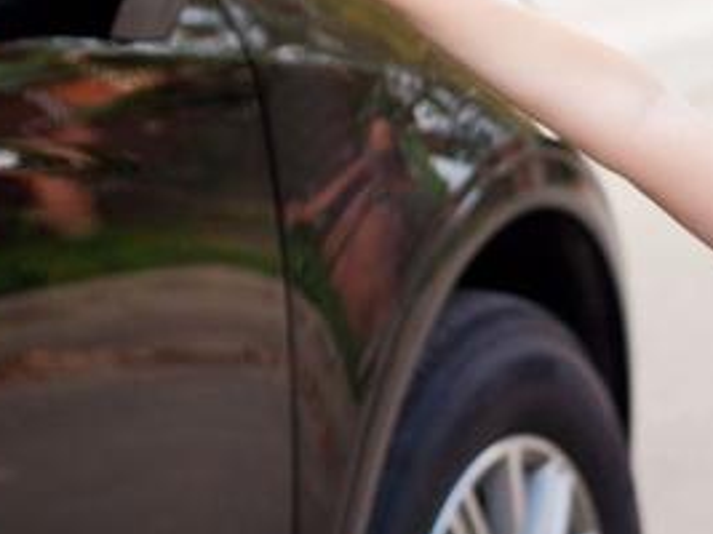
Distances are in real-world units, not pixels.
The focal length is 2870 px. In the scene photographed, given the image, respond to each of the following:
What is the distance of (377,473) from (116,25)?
1.97ft

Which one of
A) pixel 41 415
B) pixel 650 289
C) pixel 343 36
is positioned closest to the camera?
pixel 41 415

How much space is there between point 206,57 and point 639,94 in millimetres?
459

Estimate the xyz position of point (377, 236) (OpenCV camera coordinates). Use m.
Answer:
(0.02, -0.03, 2.86)

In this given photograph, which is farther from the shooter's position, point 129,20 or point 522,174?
point 522,174

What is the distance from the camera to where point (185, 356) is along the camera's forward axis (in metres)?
2.54

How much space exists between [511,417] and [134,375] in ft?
2.58

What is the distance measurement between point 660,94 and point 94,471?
22.4 inches

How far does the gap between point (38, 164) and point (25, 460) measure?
0.24 meters

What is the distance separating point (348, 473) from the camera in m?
2.80

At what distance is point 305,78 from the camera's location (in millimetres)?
2778

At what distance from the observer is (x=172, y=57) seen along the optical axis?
8.47ft

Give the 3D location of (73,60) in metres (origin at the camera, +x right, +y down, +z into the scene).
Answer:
(-0.24, -0.18, 2.45)

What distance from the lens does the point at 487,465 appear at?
3.13 meters

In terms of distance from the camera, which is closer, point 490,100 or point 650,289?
point 490,100

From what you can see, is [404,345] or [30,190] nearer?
[30,190]

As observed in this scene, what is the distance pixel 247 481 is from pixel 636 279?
506cm

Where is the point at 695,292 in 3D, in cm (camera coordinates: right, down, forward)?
(88, 7, 745)

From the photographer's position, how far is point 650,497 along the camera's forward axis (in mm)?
5512

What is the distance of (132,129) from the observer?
2.50 m

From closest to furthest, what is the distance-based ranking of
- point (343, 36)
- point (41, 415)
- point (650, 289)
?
point (41, 415) < point (343, 36) < point (650, 289)

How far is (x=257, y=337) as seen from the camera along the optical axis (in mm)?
2642

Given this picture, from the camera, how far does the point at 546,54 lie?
2388mm
